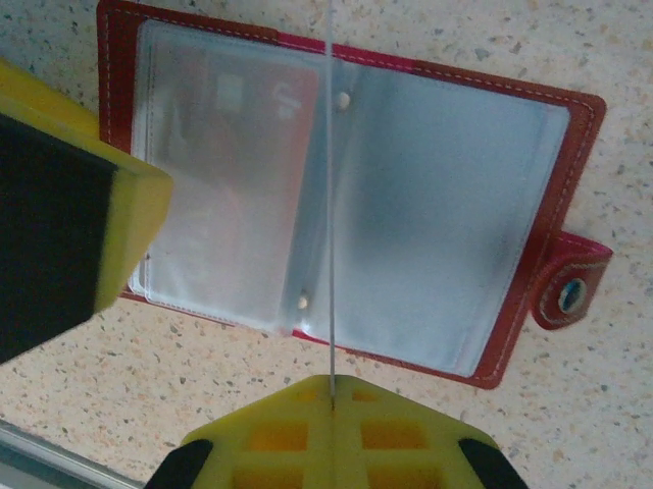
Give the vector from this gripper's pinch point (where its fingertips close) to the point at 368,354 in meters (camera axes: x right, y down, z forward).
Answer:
(0.014, 0.005, 0.057)

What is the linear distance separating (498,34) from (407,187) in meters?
0.052

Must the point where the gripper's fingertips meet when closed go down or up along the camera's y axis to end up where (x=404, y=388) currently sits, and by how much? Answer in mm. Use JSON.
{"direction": "down", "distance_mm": 21}

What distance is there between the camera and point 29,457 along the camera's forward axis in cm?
19.8

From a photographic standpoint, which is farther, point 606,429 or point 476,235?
point 606,429

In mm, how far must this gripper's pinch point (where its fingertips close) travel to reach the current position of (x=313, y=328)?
53

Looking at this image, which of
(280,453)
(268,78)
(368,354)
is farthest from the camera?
(368,354)

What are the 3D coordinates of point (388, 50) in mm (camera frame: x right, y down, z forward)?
(19, -62, 123)

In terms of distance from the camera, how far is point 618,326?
5.49 inches

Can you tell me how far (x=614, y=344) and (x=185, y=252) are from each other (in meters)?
0.157

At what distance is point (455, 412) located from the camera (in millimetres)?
159

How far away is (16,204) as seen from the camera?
2.65 inches

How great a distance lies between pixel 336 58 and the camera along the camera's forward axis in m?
0.121

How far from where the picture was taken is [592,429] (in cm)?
15.3

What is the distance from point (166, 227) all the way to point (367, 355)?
8.7cm

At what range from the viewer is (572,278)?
127 mm

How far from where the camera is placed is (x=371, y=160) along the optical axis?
126 mm

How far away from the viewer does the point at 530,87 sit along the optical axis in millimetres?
119

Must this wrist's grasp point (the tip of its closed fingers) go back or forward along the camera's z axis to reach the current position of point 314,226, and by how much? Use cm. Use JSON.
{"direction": "forward", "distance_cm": 4.0}

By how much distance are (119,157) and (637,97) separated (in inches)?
5.68

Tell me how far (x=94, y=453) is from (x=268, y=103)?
0.188 metres

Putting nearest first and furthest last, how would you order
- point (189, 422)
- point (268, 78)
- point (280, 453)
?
point (280, 453), point (268, 78), point (189, 422)

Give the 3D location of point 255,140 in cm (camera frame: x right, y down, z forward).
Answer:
(-2.3, -3.4, 12.6)

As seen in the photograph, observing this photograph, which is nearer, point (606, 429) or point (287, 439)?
point (287, 439)

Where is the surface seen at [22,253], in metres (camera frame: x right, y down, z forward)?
(-0.055, 0.001, 0.072)

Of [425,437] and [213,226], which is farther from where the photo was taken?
[213,226]

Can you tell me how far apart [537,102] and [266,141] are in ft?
0.269
